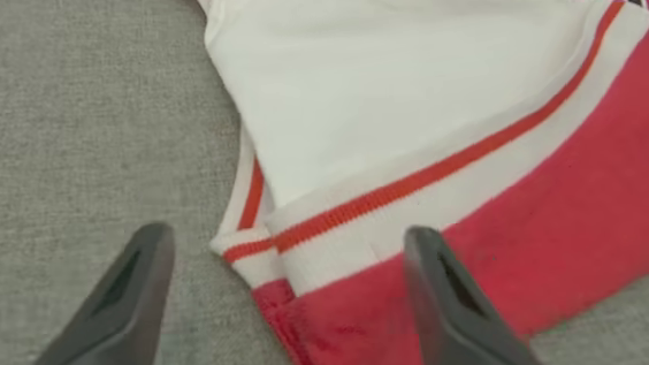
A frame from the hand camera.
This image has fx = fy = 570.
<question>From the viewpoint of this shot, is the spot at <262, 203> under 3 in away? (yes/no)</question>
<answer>no</answer>
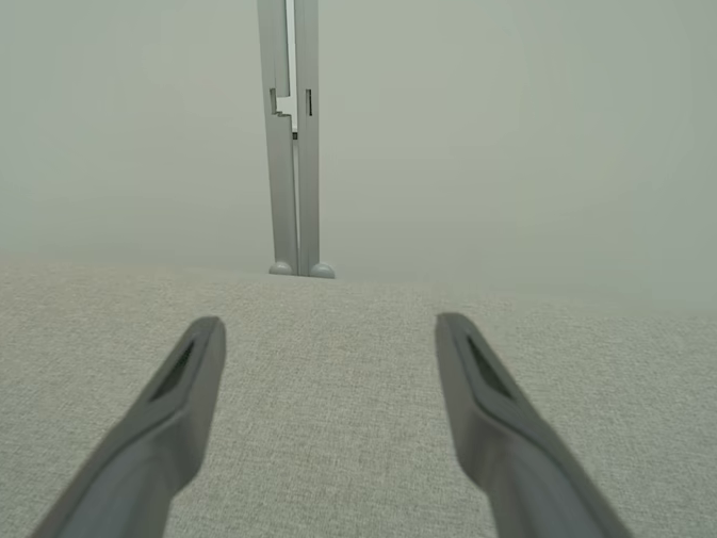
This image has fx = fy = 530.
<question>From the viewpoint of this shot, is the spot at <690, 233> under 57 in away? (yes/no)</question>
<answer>yes</answer>
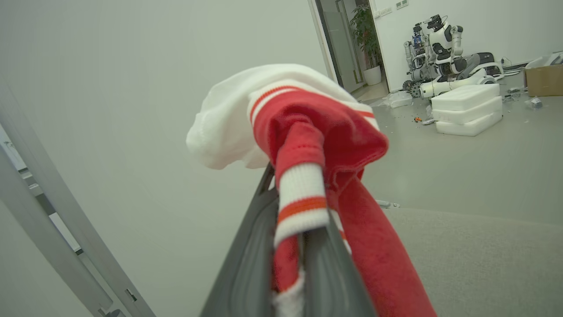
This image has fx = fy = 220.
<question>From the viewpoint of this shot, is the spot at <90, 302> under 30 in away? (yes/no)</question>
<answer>yes</answer>
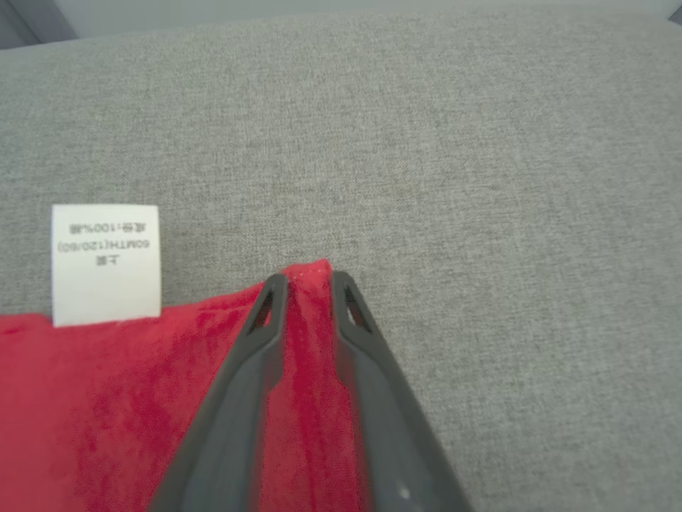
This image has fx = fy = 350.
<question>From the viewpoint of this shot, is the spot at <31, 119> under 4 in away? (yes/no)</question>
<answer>no</answer>
